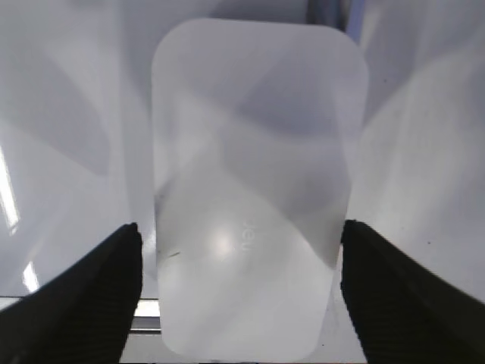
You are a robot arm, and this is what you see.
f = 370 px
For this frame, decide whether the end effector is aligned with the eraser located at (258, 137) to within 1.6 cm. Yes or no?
no
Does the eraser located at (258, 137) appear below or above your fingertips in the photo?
above
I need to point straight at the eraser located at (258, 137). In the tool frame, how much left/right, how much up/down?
0.5 cm to the right; 3.5 cm up
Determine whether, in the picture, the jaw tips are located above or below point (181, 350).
above
